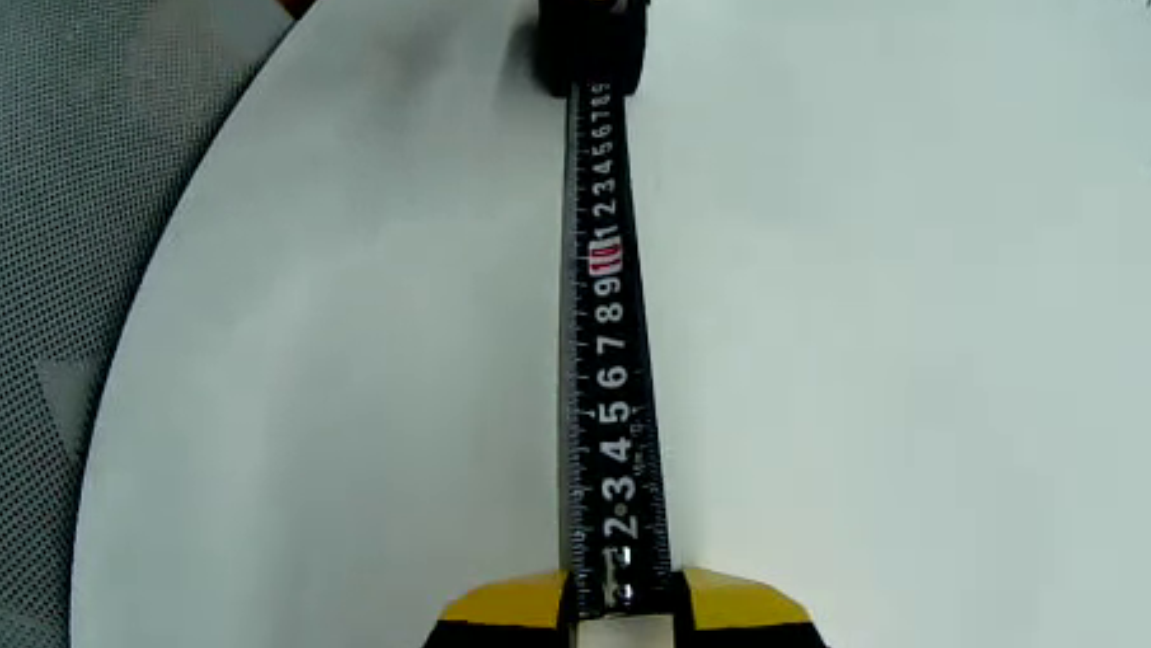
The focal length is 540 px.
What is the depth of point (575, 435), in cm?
13.2
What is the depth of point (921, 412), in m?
0.147
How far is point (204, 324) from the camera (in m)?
0.171
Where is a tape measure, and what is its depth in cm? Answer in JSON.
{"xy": [621, 565], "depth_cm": 11.4}
